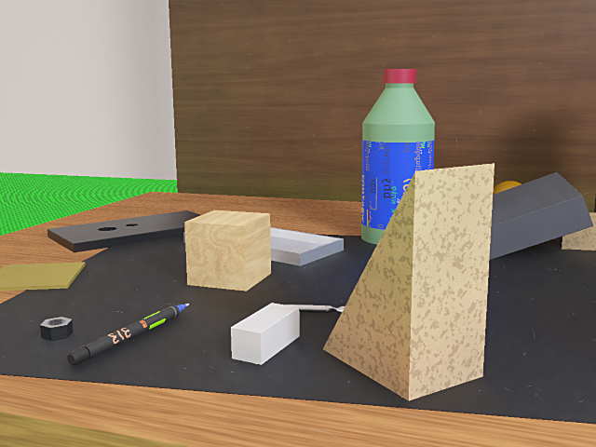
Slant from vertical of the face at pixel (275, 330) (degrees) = 1
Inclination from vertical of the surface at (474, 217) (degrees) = 0
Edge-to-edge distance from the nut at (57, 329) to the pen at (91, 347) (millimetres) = 29
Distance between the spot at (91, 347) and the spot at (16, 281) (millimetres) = 172
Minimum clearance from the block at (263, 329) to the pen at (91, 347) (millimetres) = 67
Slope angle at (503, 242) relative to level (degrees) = 90
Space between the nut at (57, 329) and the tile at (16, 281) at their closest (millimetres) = 90
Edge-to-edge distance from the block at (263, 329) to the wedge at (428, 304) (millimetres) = 20
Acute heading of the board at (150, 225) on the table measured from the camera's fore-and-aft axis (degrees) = 53
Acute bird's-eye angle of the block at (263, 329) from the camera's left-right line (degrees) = 63
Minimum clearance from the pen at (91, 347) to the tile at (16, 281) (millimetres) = 108
